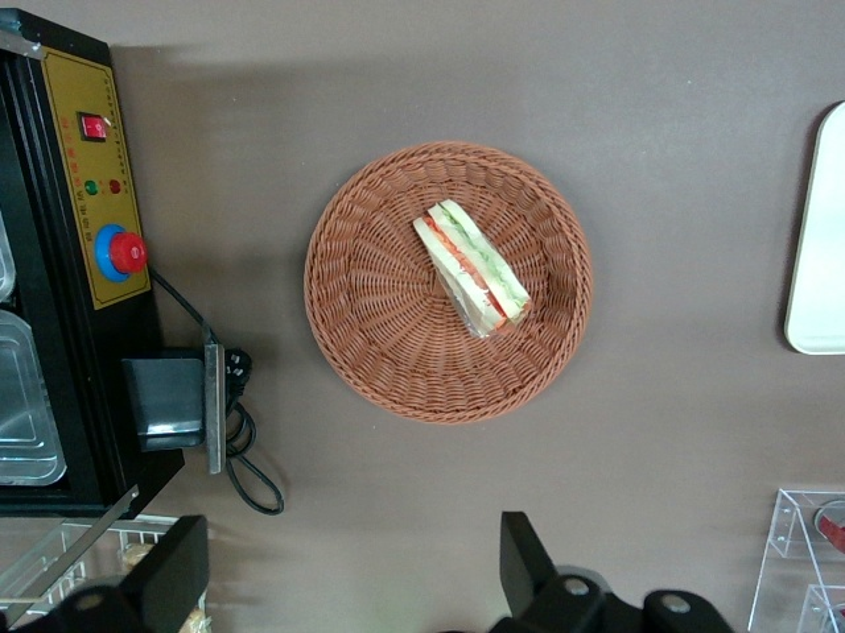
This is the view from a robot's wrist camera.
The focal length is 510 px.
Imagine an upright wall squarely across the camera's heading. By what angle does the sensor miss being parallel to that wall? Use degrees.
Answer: 75°
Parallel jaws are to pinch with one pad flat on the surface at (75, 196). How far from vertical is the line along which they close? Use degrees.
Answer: 85°
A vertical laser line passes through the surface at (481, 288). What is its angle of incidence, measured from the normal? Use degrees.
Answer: 37°
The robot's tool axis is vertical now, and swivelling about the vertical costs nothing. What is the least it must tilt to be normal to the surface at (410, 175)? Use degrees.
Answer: 59°
